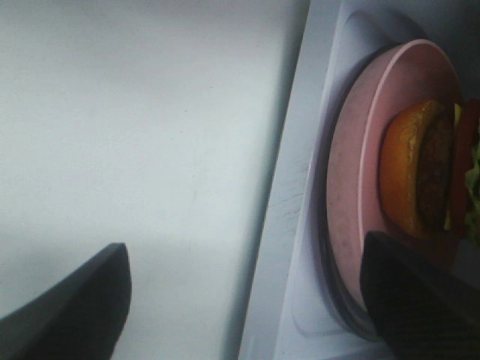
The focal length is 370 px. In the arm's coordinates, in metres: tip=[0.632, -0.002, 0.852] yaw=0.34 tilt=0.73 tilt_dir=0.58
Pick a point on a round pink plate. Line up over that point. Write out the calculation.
Round pink plate: at (414, 73)
Where the gripper would land: (106, 194)
Error right in the image: about 0.243 m
Error up in the image: about 0.068 m
Image right, in the arm's axes = (cos(yaw), sin(yaw)) = (cos(0.34), sin(0.34)) = (0.943, 0.333)
Image up, in the arm's axes = (-sin(yaw), cos(yaw)) = (-0.333, 0.943)
Move = error right * image right + error up * image up = 0.243 * (0.943, 0.333) + 0.068 * (-0.333, 0.943) = (0.207, 0.145) m
Goal = tip + move = (0.632, -0.002) + (0.207, 0.145) = (0.839, 0.143) m
Distance to move = sqrt(0.207^2 + 0.145^2) = 0.253 m
Lined up before the move (within 0.02 m)? 0.253 >= 0.02, so no
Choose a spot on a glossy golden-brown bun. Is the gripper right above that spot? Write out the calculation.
Glossy golden-brown bun: at (406, 131)
Where the gripper would land: (106, 194)
Error right in the image: about 0.198 m
Error up in the image: about 0.025 m
Image right, in the arm's axes = (cos(yaw), sin(yaw)) = (cos(0.34), sin(0.34)) = (0.943, 0.333)
Image up, in the arm's axes = (-sin(yaw), cos(yaw)) = (-0.333, 0.943)
Move = error right * image right + error up * image up = 0.198 * (0.943, 0.333) + 0.025 * (-0.333, 0.943) = (0.178, 0.090) m
Goal = tip + move = (0.632, -0.002) + (0.178, 0.090) = (0.810, 0.088) m
Distance to move = sqrt(0.178^2 + 0.090^2) = 0.199 m
Lined up (within 0.02 m)? 0.199 >= 0.02, so no
